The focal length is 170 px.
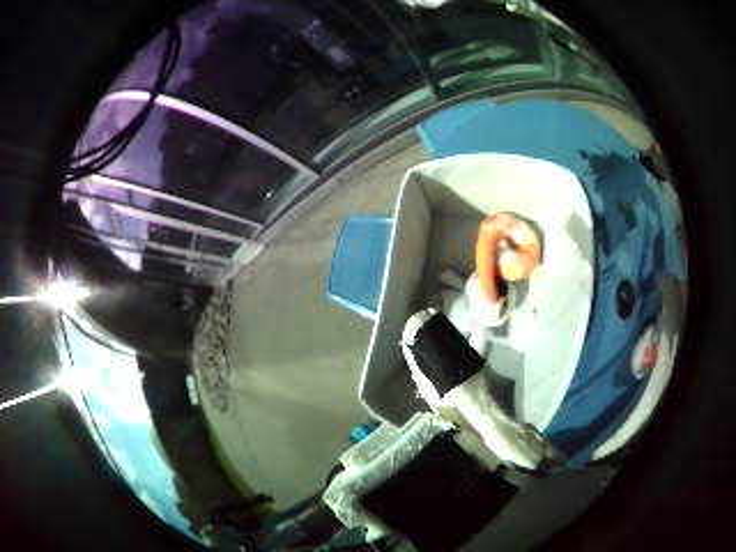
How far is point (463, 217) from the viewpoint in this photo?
0.970ft

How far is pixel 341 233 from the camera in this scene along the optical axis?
946 mm

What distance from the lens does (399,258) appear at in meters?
0.224

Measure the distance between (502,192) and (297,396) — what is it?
2.317 m

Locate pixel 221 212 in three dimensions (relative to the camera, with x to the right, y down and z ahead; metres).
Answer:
(-1.693, -0.694, 1.612)

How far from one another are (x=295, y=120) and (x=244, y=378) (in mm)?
3999

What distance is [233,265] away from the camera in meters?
2.836

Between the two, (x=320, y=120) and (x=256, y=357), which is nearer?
(x=320, y=120)

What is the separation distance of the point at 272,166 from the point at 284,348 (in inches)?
78.54

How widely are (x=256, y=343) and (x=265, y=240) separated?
1.594 meters

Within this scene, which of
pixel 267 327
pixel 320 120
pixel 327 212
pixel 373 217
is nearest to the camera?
pixel 373 217

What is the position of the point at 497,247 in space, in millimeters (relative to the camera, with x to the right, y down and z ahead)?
(191, -35, 212)

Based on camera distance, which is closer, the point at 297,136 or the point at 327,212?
the point at 297,136

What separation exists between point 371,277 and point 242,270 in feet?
10.838

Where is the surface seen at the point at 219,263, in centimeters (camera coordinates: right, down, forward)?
(-285.1, -16.1, 276.3)

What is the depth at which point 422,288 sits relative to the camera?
0.321 m

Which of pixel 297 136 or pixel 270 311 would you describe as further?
pixel 270 311

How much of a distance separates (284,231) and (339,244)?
1.639 meters

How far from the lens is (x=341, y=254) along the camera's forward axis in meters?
0.922

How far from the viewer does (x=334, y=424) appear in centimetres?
130.3

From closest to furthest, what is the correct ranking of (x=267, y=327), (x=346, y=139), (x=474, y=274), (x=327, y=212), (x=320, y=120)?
1. (x=474, y=274)
2. (x=320, y=120)
3. (x=346, y=139)
4. (x=327, y=212)
5. (x=267, y=327)

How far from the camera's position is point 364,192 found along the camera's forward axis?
4.887 feet

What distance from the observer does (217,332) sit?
3.499m
